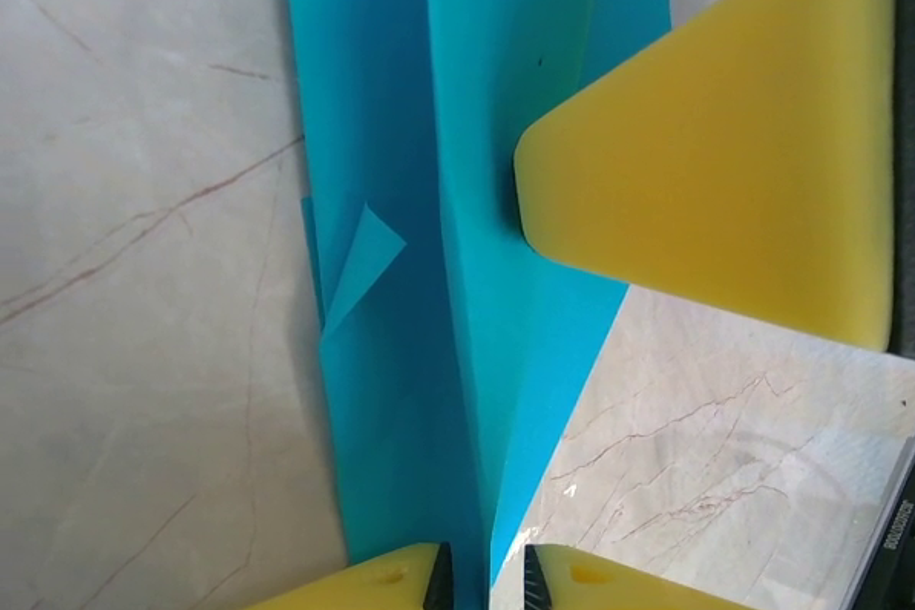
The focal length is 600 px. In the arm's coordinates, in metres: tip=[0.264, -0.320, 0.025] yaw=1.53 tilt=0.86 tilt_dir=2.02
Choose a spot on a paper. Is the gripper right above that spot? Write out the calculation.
Paper: pixel (414, 261)
Going straight down, the gripper lands at: (486, 574)
Gap right in the image ≈ -0.013 m
Gap up in the image ≈ 0.048 m
Image right, in the arm's axes = (cos(yaw), sin(yaw)) = (cos(1.53), sin(1.53)) = (0.041, 0.999)
Image up, in the arm's axes = (-sin(yaw), cos(yaw)) = (-0.999, 0.041)
Move = gap right × image right + gap up × image up = -0.013 × (0.041, 0.999) + 0.048 × (-0.999, 0.041) = (-0.048, -0.011) m
Target = tip + move = (0.264, -0.320) + (-0.048, -0.011) = (0.216, -0.331) m
Length of the move = √((-0.048)² + (-0.011)²) = 0.049 m
Lined up (within 0.02 m)? 0.049 ≥ 0.02, so no
